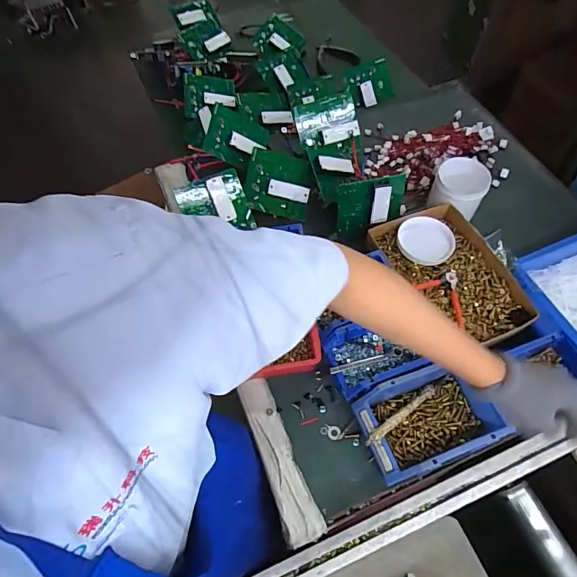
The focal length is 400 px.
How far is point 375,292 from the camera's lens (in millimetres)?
387

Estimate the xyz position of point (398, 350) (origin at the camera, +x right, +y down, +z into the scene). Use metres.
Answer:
(0.173, 0.097, 0.626)

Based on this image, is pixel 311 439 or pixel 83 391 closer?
pixel 83 391

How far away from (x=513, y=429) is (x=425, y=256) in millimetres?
300

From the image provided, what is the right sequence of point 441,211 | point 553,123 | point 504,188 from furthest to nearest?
point 553,123, point 504,188, point 441,211

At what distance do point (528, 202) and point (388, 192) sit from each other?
0.317m

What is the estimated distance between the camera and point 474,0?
1977mm

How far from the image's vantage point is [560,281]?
2.241ft

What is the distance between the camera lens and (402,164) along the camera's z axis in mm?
866

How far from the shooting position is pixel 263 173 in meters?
0.803

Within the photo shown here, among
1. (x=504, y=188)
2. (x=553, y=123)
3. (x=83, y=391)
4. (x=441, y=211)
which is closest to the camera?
(x=83, y=391)

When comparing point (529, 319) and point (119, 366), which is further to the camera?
point (529, 319)

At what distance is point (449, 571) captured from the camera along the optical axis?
52.0 centimetres

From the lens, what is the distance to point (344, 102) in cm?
84.4

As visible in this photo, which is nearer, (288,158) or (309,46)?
(288,158)

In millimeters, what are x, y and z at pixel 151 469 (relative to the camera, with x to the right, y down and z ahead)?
(-87, 115, 255)

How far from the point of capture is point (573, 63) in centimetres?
146.8

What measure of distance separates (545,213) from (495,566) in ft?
2.206

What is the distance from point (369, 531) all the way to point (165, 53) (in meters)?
1.231

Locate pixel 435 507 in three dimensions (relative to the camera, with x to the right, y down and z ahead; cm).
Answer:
(21.4, 31.7, 57.1)

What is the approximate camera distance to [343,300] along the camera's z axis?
391mm

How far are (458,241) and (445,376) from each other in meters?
0.257

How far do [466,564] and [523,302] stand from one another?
39.0 centimetres
